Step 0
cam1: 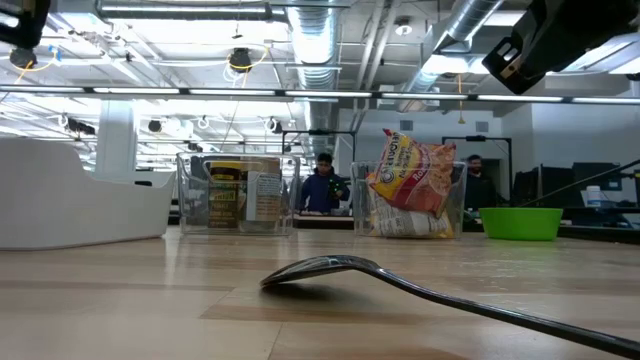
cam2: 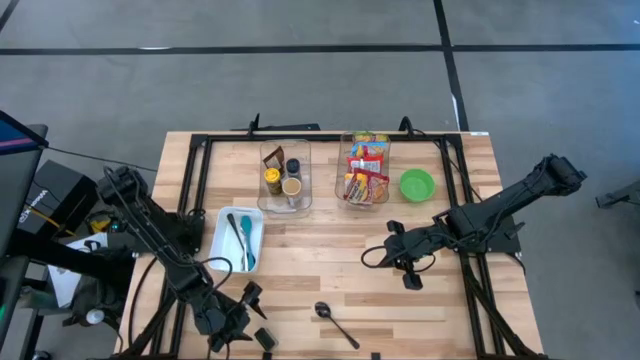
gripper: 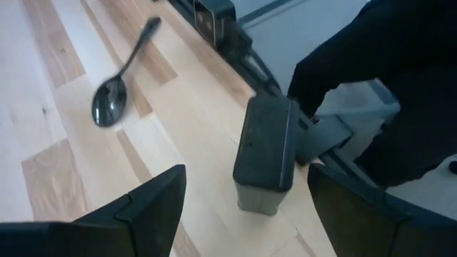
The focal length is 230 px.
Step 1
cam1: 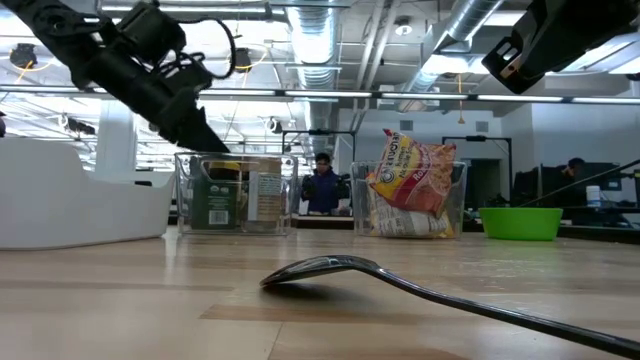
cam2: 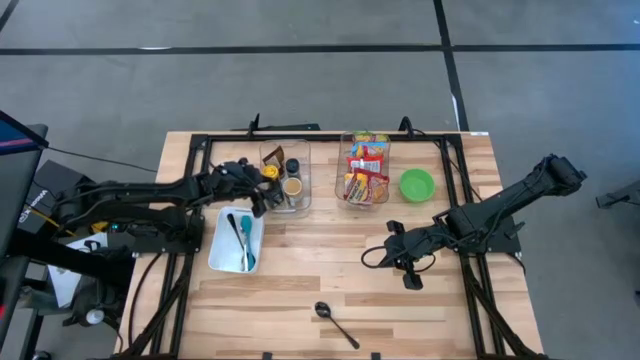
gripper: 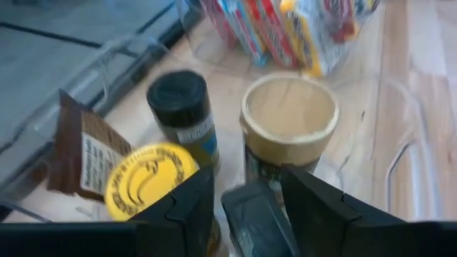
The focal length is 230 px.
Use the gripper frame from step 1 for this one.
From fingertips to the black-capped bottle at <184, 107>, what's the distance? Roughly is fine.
0.07 meters

